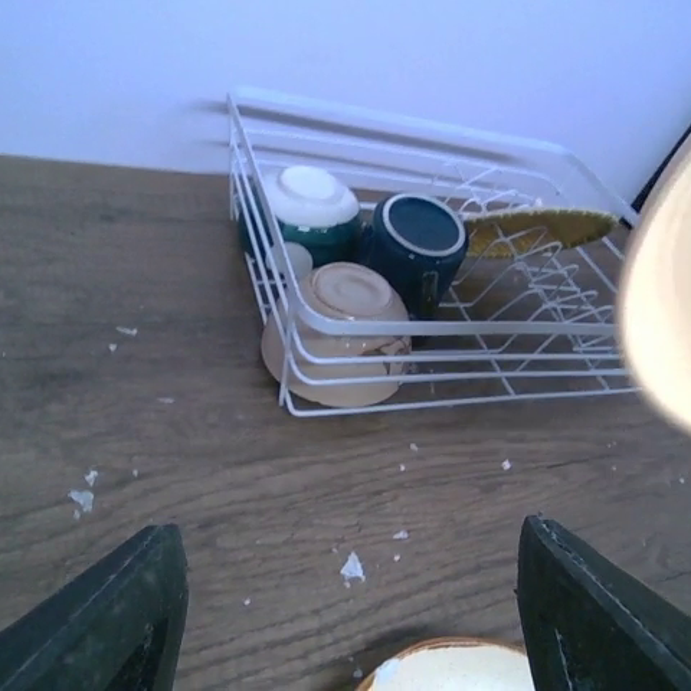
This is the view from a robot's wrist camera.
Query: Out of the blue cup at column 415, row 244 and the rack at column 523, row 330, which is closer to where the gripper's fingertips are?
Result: The rack
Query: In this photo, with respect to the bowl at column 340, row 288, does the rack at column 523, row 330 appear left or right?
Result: Right
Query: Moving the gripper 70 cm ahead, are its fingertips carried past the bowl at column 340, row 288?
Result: Yep
